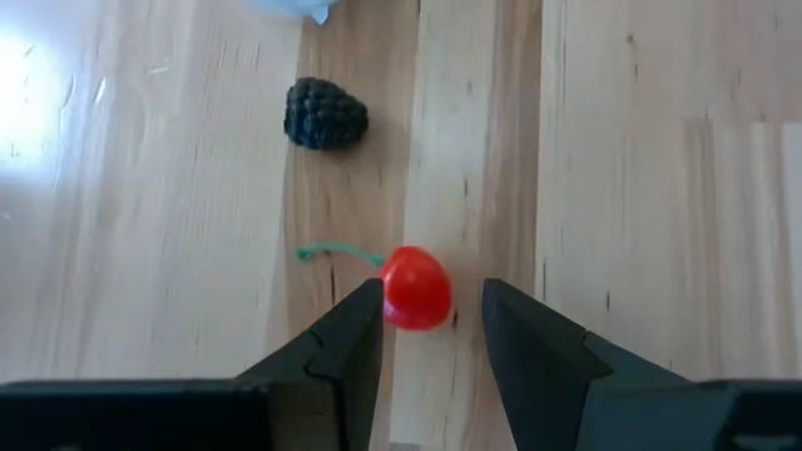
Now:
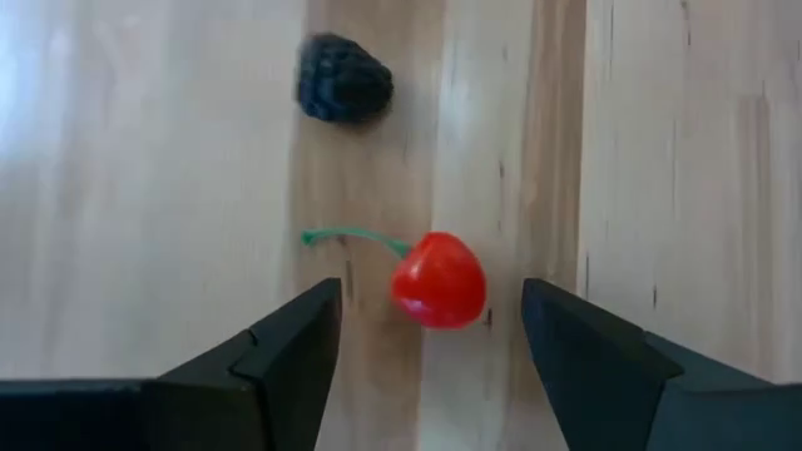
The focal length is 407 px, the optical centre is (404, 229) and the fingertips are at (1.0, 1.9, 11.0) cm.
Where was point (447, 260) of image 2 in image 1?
[416, 272]
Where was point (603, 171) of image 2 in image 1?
[558, 187]
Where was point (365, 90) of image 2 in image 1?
[342, 123]
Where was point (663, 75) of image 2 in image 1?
[613, 103]
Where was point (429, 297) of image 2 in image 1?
[402, 304]
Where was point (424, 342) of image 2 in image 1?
[398, 343]
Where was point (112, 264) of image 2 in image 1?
[138, 278]
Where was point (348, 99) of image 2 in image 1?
[329, 131]
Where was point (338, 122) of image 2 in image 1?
[322, 150]
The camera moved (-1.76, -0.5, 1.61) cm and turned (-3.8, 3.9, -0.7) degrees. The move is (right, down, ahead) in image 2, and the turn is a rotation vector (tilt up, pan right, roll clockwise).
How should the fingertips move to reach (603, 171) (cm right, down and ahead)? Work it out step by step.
In image 1: (558, 187)
Lens distortion: small
With the camera's turn undone = (558, 187) rotated by (3.8, -3.9, 0.7) degrees = (529, 162)
Disparity in x = 529 - 603 = -74 px
Pixels from centre = 529 - 404 = 125 px
Depth = (focal length · move right - pixels from centre · move ahead) / disparity = (407 · (-1.76) - 125 · 1.61) / (-74) = (-716.32 - 201.25) / (-74) = -917.57 / (-74) = 12.4 cm
Right of the camera = (x - centre x) · depth / focal length = (603 - 404) · 12.4 / 407 = 6.1 cm
Down from the camera = (y - centre y) · depth / focal length = (171 - 229) · 12.4 / 407 = -1.8 cm
From the fingertips = (right, down, depth) - fingertips = (6.1, -1.8, 12.4) - (1.0, 1.9, 11.0) = (5.1, -3.7, 1.4) cm
Between the fingers? no
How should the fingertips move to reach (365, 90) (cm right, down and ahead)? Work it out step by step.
In image 1: (342, 123)
Lens distortion: small
With the camera's turn undone = (342, 123) rotated by (3.8, -3.9, 0.7) degrees = (313, 91)
Disparity in x = 313 - 365 = -52 px
Pixels from centre = 313 - 404 = -91 px
Depth = (focal length · move right - pixels from centre · move ahead) / disparity = (407 · (-1.76) - (-91) · 1.61) / (-52) = (-716.32 - (-146.51)) / (-52) = -569.81 / (-52) = 11.0 cm
Right of the camera = (x - centre x) · depth / focal length = (365 - 404) · 11.0 / 407 = -1.1 cm
Down from the camera = (y - centre y) · depth / focal length = (90 - 229) · 11.0 / 407 = -3.8 cm
From the fingertips = (right, down, depth) - fingertips = (-1.1, -3.8, 11.0) - (1.0, 1.9, 11.0) = (-2.1, -5.7, 0.0) cm
Between the fingers? no
